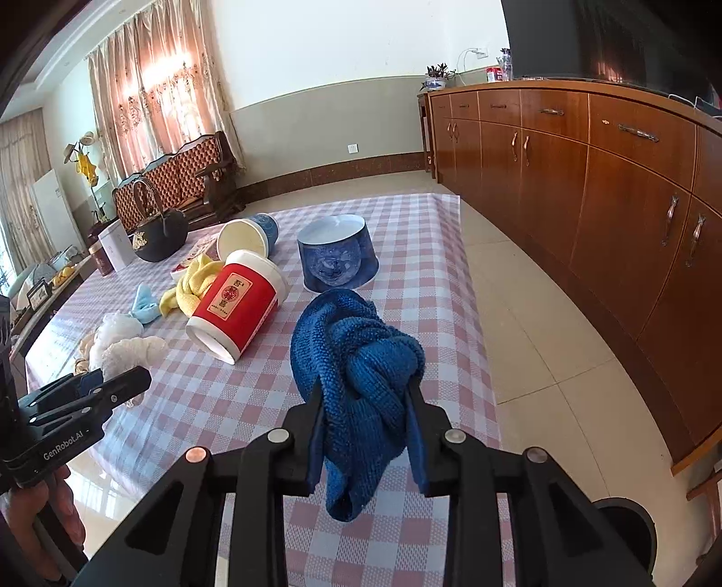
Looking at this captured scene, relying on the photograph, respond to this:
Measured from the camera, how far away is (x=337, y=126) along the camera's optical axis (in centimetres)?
210.6

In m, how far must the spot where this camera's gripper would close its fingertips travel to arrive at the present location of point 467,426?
0.07

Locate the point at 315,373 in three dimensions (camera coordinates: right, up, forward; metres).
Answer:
(-0.020, -0.026, 0.112)

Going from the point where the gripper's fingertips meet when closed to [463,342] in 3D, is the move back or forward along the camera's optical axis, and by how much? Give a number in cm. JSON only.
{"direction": "forward", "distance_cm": 7.6}

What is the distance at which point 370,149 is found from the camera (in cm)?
228.4

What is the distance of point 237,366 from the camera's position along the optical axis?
21.3 cm

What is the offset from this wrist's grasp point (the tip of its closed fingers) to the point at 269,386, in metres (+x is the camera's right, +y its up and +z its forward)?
(-0.071, -0.019, 0.063)

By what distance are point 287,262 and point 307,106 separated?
2439mm

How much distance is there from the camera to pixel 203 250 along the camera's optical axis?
0.36 m

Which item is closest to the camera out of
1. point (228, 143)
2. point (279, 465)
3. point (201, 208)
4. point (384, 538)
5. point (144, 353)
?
point (279, 465)

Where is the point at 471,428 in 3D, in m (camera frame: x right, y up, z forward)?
(0.067, -0.072, 0.152)

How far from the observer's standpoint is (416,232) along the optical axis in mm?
339

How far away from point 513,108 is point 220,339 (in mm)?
1277

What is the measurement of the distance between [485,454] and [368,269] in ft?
0.73

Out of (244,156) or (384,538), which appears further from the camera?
(244,156)

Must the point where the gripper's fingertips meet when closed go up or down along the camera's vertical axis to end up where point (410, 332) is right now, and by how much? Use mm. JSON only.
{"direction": "up", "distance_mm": 21}

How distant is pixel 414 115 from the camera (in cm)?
205.9

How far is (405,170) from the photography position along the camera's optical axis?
2.43m

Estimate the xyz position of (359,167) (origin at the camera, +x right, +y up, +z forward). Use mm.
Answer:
(-39, 1372, 2384)

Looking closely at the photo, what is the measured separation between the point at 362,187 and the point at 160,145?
2.19 metres

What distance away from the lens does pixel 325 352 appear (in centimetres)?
11.1

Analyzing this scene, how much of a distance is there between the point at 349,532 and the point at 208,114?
9.869 feet

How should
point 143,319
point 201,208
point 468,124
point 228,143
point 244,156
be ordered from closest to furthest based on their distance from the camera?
point 143,319, point 468,124, point 201,208, point 228,143, point 244,156

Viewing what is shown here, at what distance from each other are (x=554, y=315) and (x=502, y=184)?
70.6 cm

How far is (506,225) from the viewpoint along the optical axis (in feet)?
3.91

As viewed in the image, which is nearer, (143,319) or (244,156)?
(143,319)
